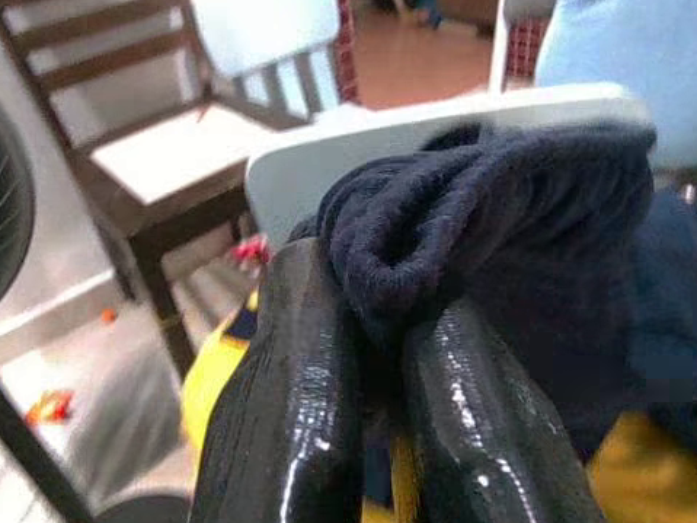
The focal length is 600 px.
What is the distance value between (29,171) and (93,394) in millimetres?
797

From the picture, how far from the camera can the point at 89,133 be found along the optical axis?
1147 mm

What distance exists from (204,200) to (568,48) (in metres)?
0.570

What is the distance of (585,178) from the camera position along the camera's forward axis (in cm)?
10.4

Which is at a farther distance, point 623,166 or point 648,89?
point 648,89

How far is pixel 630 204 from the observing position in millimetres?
116

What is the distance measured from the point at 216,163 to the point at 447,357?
93.6 centimetres

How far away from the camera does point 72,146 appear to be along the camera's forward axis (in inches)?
42.38

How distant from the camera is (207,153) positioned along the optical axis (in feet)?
3.252

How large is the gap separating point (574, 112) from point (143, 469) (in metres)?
0.872

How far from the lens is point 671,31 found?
786 mm

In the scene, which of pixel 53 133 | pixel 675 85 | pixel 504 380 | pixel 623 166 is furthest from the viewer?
pixel 53 133

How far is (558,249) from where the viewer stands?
0.116 meters

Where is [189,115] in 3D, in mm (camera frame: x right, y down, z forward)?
(-307, -283, 1133)

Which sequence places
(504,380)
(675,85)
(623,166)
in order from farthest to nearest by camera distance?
(675,85) → (623,166) → (504,380)

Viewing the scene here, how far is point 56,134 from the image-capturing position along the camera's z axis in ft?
3.483

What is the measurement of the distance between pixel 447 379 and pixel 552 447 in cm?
1.2

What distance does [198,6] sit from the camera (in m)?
1.165

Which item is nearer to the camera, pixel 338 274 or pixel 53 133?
pixel 338 274

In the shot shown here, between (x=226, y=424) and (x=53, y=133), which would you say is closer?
(x=226, y=424)

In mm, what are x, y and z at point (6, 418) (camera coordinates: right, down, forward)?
(-368, 169, 631)

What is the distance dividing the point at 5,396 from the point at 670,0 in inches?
37.16

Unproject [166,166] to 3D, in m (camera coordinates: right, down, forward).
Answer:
(-0.301, -0.157, 0.972)
